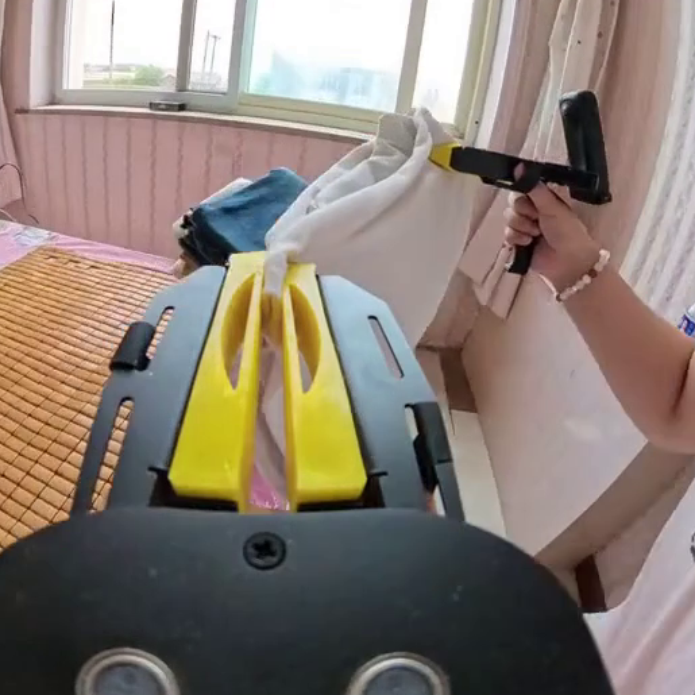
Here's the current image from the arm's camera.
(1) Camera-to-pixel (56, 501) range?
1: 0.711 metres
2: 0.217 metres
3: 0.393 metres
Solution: 3: 0.393 metres
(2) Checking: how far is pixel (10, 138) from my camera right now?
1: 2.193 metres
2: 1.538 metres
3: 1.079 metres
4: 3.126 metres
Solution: 3: 1.079 metres
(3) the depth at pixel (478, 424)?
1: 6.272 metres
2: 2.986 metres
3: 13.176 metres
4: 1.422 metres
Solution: 4: 1.422 metres
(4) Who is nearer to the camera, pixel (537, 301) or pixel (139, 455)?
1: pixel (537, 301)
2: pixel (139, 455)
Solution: 2: pixel (139, 455)
